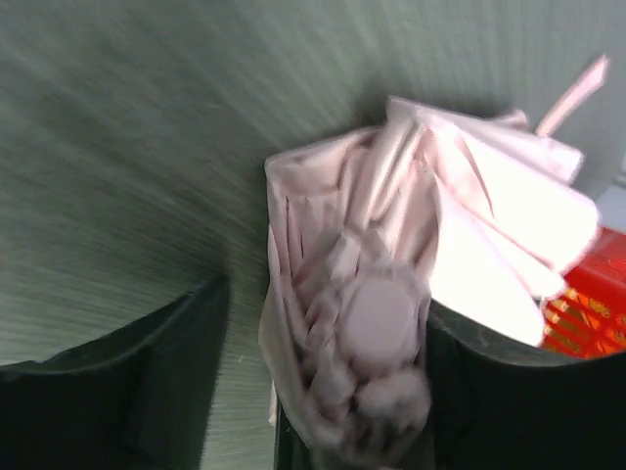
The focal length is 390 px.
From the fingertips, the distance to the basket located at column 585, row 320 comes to three hundred eighteen millimetres.
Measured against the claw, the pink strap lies right.
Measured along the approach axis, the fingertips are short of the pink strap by two hundred twenty-four millimetres.
